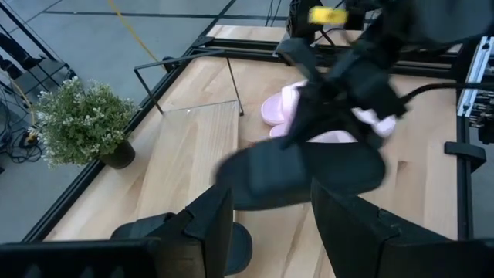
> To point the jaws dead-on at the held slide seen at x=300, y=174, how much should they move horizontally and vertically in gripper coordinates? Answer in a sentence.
Move the gripper 0.050 metres to the right and 0.080 metres down.
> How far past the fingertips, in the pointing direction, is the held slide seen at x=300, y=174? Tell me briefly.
Something like 0.166 metres.
